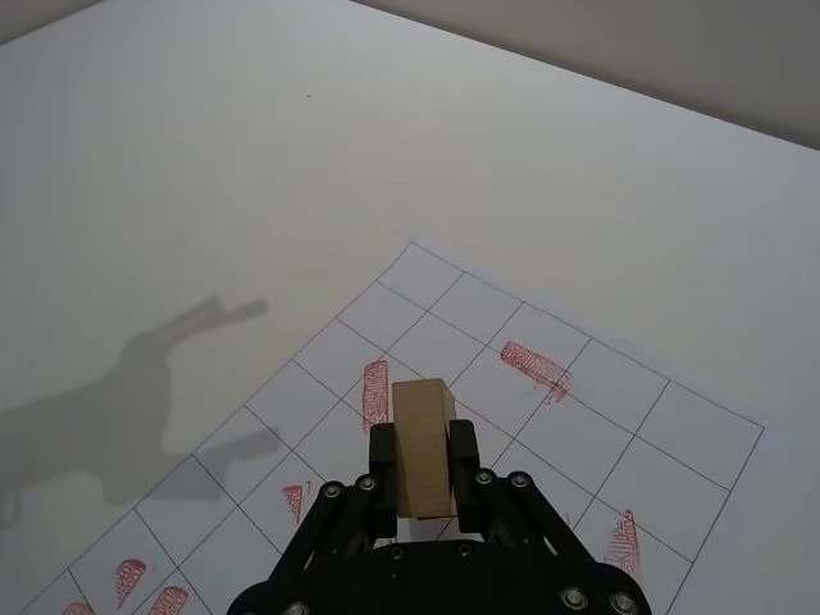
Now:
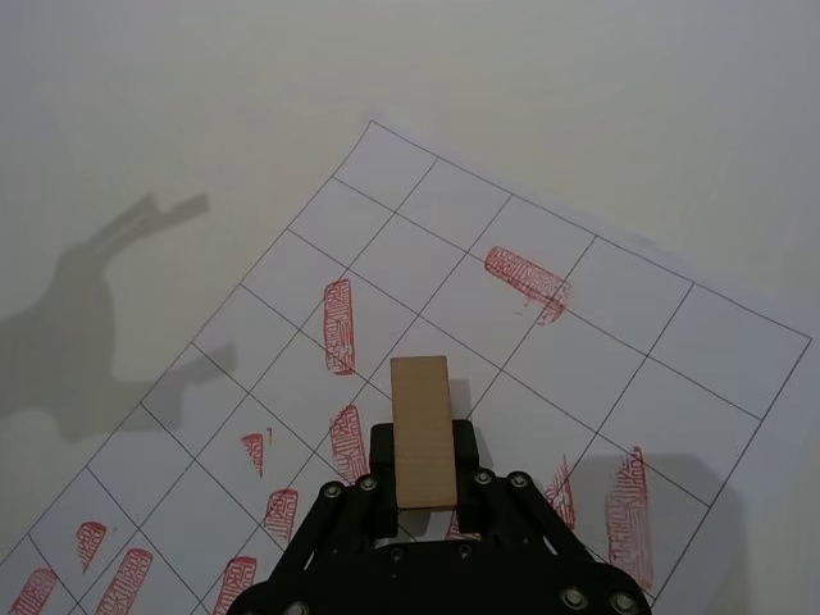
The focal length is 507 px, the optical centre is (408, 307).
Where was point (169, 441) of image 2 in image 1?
[215, 488]
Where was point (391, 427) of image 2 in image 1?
on the gripper
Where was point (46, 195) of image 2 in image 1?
[128, 277]
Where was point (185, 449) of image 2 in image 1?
[229, 496]
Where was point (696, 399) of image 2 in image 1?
[676, 471]
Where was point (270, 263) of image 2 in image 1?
[320, 343]
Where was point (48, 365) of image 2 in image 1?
[110, 417]
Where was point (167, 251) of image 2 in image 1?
[229, 329]
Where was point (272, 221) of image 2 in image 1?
[323, 310]
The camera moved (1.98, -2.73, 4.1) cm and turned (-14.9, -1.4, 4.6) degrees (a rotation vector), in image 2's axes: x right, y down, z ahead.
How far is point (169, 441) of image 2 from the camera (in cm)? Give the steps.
In image 1: (215, 488)
Lens distortion: small
With the camera's turn undone = (215, 488) rotated by (14.9, 1.4, -4.6) degrees = (249, 361)
Shift in x = 249 − 169 = 80 px
Pixels from centre = 249 − 408 = -159 px
Depth = (focal length × move right − pixels from centre × move ahead) / shift = (507 × 1.98 − (-159) × 4.1) / 80 = (1003.86 − (-651.9)) / 80 = 1655.76 / 80 = 20.7 cm
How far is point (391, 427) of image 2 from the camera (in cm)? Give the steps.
In image 1: it moves with the camera, so can't triangulate
Estimated depth ≈ 16.5 cm
